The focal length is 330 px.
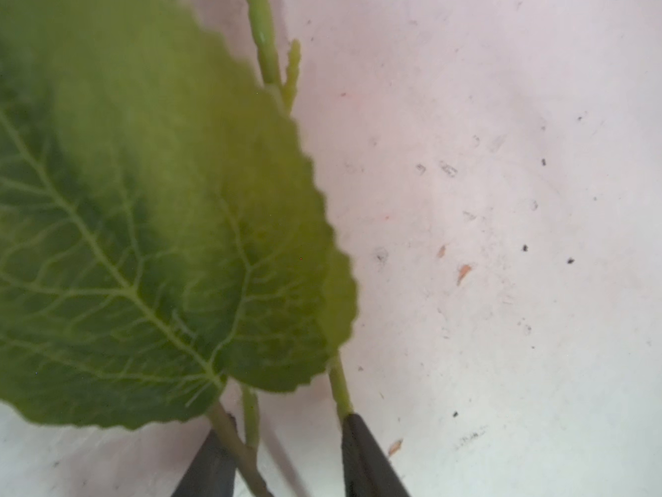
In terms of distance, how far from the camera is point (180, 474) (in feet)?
0.295

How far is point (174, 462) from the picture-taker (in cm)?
8.9

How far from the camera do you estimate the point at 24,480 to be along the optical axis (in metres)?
0.074

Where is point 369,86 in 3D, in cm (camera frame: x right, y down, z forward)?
(1.1, -4.8, 10.7)

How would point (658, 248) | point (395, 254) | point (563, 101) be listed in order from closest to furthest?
1. point (395, 254)
2. point (563, 101)
3. point (658, 248)

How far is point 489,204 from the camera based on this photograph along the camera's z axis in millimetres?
131

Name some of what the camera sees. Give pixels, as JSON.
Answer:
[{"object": "large leaf", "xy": [77, 211]}]

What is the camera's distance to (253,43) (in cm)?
9.1

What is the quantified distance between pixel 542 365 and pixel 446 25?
0.127 metres

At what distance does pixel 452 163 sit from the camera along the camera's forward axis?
0.123 meters

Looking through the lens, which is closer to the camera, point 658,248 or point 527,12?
point 527,12

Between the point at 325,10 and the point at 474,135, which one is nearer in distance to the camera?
the point at 325,10

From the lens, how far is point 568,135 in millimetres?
146

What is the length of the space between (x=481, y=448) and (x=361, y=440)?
0.260 feet

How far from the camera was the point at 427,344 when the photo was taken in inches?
4.86

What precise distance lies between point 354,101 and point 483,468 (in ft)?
0.446

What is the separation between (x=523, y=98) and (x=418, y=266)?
0.073m

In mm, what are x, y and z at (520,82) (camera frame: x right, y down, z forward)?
(69, -58, 134)
